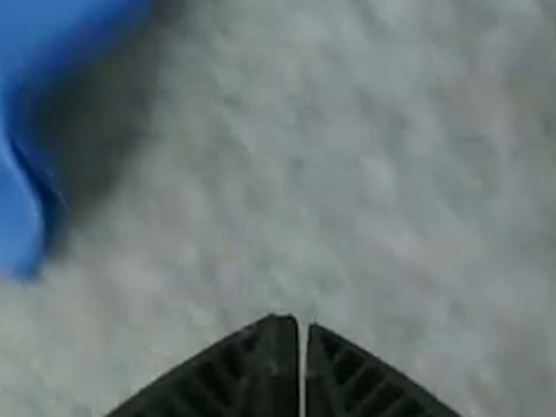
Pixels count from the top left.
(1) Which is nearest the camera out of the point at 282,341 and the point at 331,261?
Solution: the point at 282,341
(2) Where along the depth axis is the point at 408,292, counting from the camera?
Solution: ~217 mm
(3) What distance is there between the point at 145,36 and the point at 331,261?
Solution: ~69 mm
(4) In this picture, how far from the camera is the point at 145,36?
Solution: ~208 mm
